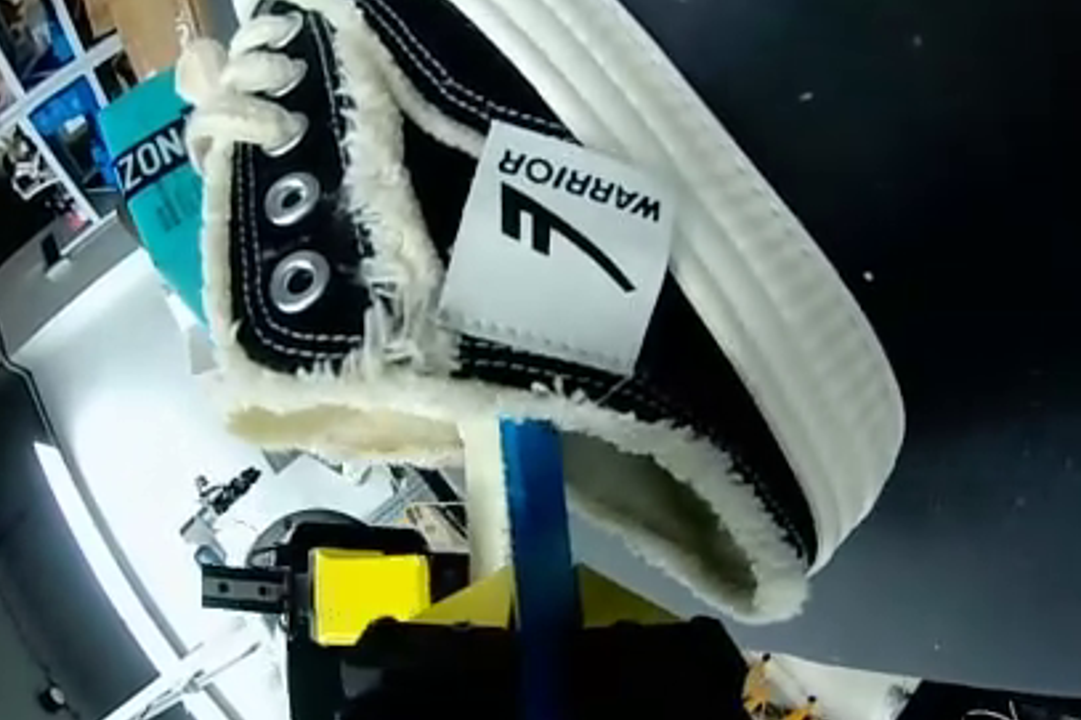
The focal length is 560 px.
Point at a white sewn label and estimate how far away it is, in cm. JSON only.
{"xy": [561, 256], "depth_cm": 9.2}
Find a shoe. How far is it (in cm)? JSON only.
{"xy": [420, 19], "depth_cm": 10.1}
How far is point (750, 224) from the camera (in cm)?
9.9
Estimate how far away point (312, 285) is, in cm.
8.6
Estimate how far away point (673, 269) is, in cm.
9.5
